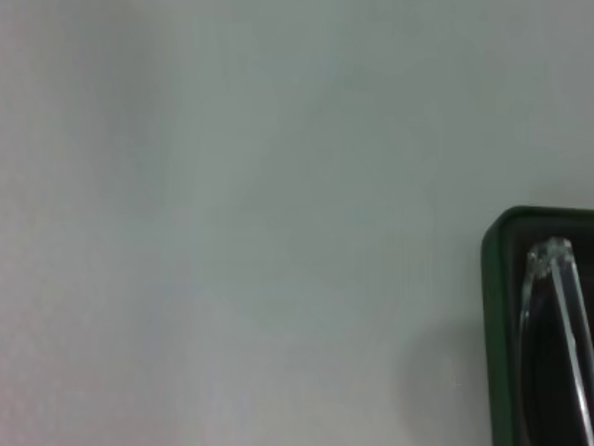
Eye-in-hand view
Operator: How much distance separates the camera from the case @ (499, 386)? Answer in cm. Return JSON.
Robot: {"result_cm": 23.1}
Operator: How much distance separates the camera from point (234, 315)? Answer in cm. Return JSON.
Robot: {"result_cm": 23.8}
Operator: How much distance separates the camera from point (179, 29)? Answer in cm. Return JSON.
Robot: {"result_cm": 26.6}
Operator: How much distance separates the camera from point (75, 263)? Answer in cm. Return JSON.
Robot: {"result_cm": 23.8}
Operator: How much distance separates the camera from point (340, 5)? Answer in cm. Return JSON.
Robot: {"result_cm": 27.6}
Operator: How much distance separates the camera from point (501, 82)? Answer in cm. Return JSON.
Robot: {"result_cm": 27.3}
